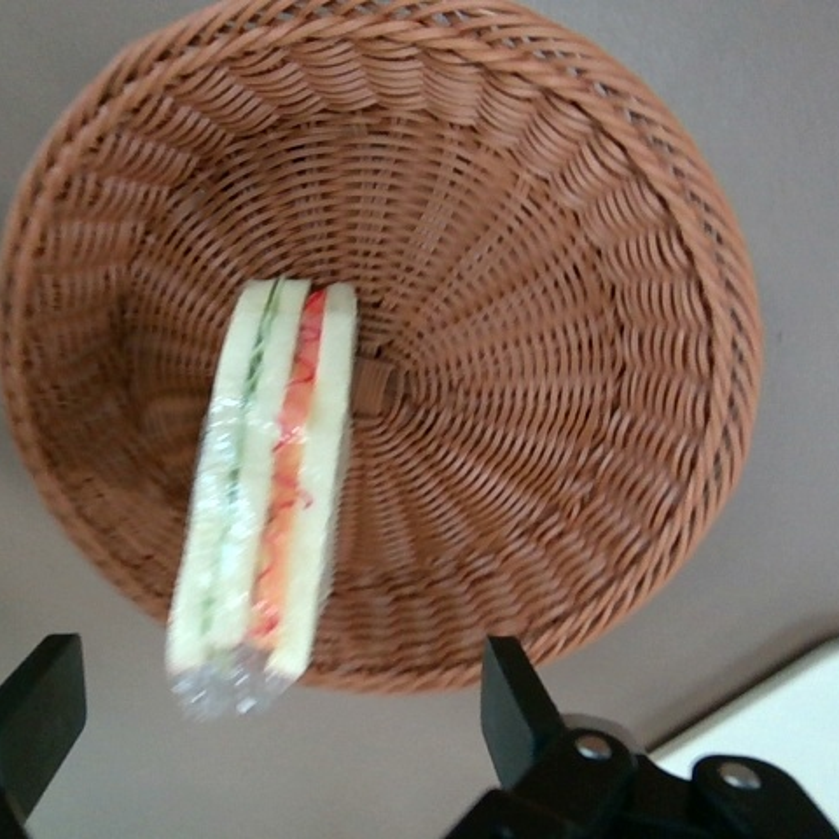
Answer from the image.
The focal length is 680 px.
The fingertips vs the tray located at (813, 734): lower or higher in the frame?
In the frame, the fingertips appear higher than the tray located at (813, 734).
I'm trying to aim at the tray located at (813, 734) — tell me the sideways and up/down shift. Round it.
Depth aside, aligning with the tray needs a move of 27 cm right and 15 cm down.
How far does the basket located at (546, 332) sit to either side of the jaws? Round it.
Compared with the fingertips, the basket sits off to the side by 10 cm right.
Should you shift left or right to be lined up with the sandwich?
To reach the sandwich, the hand has to go left.
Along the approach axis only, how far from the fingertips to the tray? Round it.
In the gripper's forward direction, the gap from the tips to the tray measures 18 cm.
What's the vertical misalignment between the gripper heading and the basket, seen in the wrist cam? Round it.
Relative to where the jaws point in the wrist view, the basket is 7 cm up.
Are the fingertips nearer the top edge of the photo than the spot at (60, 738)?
Yes.
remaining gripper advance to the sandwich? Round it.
Along where the gripper points, the separation between its tips and the sandwich is 8 cm.
